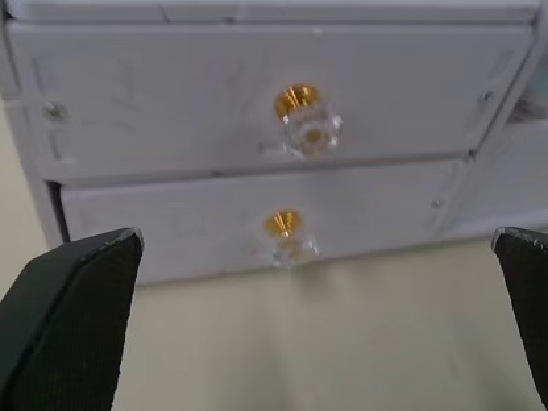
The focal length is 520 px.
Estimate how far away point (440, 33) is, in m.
0.154
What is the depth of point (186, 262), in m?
0.197
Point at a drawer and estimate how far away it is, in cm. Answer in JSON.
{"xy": [128, 100], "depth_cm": 14.1}
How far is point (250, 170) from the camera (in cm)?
16.9
